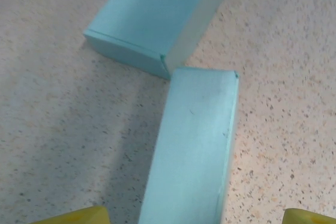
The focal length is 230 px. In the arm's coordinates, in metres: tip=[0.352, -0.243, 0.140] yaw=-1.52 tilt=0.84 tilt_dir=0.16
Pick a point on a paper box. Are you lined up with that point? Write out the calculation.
Paper box: pixel (191, 171)
Where the gripper would land if lowered straight down: (201, 220)
Gap right in the picture ≈ -0.005 m
Gap up in the picture ≈ 0.024 m
Picture right, in the arm's axes = (cos(yaw), sin(yaw)) = (cos(-1.52), sin(-1.52)) = (0.051, -0.999)
Picture up, in the arm's axes = (-sin(yaw), cos(yaw)) = (0.999, 0.051)
Move = gap right × picture right + gap up × picture up = -0.005 × (0.051, -0.999) + 0.024 × (0.999, 0.051) = (0.024, 0.006) m
New position = tip + move = (0.352, -0.243) + (0.024, 0.006) = (0.376, -0.237) m
Distance to move = √(0.024² + 0.006²) = 0.025 m
Lined up (within 0.02 m)? 0.025 ≥ 0.02, so no
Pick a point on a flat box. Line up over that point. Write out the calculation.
Flat box: pixel (150, 26)
Where the gripper would land if lowered straight down: (201, 220)
Gap right in the picture ≈ -0.056 m
Gap up in the picture ≈ 0.189 m
Picture right, in the arm's axes = (cos(yaw), sin(yaw)) = (cos(-1.52), sin(-1.52)) = (0.051, -0.999)
Picture up, in the arm's axes = (-sin(yaw), cos(yaw)) = (0.999, 0.051)
Move = gap right × picture right + gap up × picture up = -0.056 × (0.051, -0.999) + 0.189 × (0.999, 0.051) = (0.186, 0.066) m
New position = tip + move = (0.352, -0.243) + (0.186, 0.066) = (0.538, -0.177) m
Distance to move = √(0.186² + 0.066²) = 0.197 m
Already lined up (within 0.02 m)? 0.197 ≥ 0.02, so no
